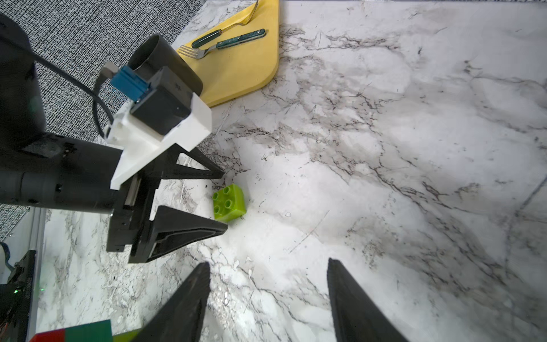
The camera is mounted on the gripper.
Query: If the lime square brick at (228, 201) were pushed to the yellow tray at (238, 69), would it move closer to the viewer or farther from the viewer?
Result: Farther.
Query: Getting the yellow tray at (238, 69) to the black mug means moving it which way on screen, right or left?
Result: Left.
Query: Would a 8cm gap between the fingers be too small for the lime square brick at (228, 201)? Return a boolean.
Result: False
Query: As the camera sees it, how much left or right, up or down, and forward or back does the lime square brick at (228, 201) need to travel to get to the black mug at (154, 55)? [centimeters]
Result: Left by 13.0cm, up by 19.8cm and forward by 7.6cm.
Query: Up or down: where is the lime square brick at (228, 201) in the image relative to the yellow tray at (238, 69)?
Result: Down.
